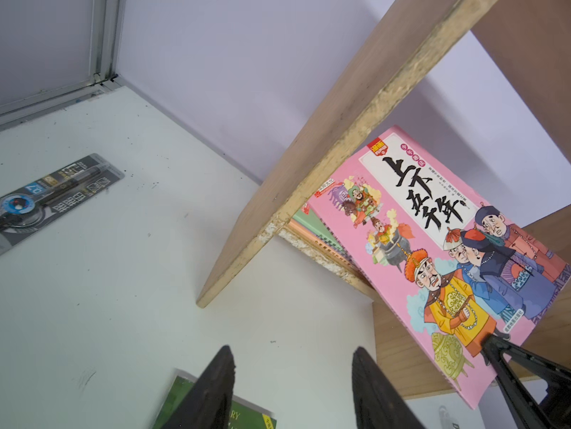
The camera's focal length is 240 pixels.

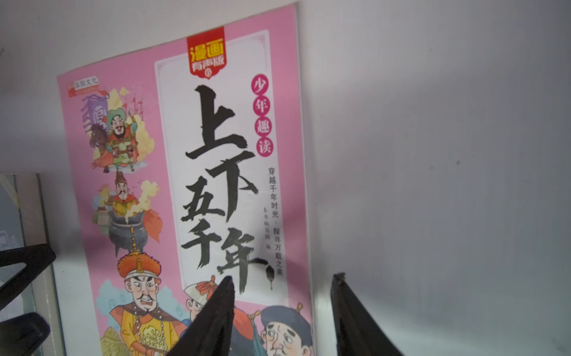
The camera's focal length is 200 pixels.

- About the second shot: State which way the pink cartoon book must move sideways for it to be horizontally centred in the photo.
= right
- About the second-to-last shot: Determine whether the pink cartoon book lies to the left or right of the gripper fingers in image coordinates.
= right
